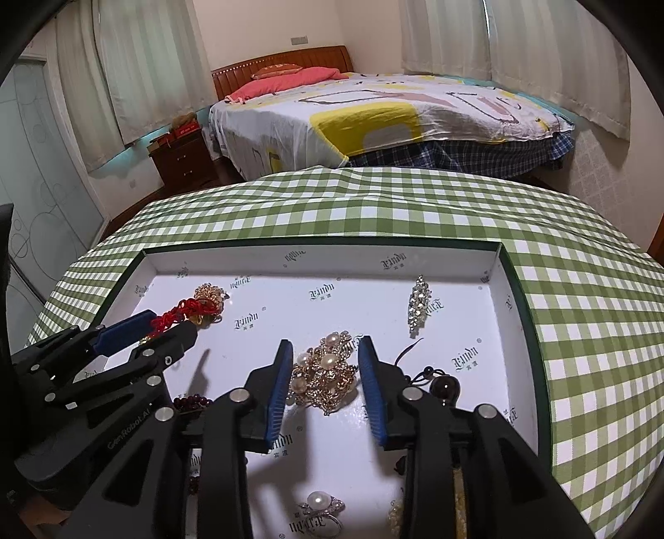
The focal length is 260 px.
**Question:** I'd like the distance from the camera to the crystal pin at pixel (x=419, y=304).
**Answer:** 6.3in

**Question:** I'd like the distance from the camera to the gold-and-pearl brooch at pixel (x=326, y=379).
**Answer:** 5.3in

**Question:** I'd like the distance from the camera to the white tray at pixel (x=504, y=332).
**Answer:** 5.0in

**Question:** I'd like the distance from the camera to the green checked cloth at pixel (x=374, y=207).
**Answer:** 8.9in

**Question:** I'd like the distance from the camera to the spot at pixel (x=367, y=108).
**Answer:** 14.4in

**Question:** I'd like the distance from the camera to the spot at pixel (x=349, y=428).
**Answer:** 4.7in

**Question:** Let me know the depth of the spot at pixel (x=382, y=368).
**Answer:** 3.7in

